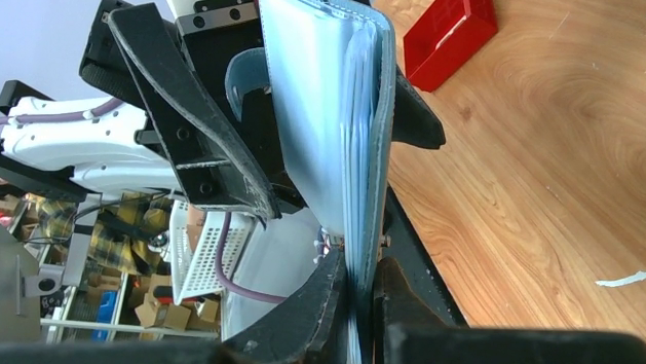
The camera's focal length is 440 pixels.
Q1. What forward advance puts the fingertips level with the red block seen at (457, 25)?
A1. Roughly 12 inches

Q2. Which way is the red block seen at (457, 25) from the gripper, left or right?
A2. Right

